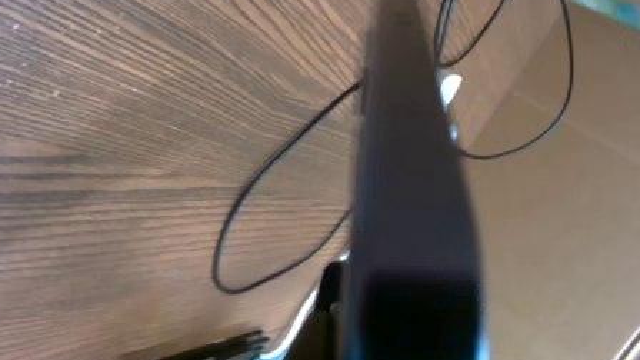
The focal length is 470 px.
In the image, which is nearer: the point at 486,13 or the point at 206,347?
the point at 206,347

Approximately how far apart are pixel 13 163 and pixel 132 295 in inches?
6.72

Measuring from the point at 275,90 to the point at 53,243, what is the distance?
183 mm

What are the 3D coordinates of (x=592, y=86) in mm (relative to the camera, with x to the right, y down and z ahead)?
(520, -179, 852)

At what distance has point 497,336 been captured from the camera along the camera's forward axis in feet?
2.844

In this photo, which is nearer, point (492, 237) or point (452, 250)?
point (452, 250)

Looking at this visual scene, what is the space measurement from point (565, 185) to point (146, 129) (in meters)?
0.798

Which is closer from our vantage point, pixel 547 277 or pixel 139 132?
pixel 139 132

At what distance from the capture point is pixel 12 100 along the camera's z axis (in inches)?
8.81

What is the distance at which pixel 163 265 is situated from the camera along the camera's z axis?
0.388 meters

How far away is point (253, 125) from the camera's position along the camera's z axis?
14.61 inches

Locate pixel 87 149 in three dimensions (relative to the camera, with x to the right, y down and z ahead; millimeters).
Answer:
(-132, -18, 270)

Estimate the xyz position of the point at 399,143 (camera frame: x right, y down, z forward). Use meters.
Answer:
(0.011, -0.005, 0.064)

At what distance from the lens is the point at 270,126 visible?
1.275 ft

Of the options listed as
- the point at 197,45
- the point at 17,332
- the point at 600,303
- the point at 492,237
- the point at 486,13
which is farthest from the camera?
the point at 492,237

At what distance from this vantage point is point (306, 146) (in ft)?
1.480

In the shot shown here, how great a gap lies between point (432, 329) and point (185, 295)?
42.4cm

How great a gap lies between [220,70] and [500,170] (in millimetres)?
735

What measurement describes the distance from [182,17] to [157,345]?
32.3cm

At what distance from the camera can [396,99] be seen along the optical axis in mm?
73

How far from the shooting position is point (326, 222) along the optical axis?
0.594 meters

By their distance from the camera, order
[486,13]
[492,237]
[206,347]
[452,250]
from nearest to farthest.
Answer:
[452,250]
[206,347]
[486,13]
[492,237]

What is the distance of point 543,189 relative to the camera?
2.843ft
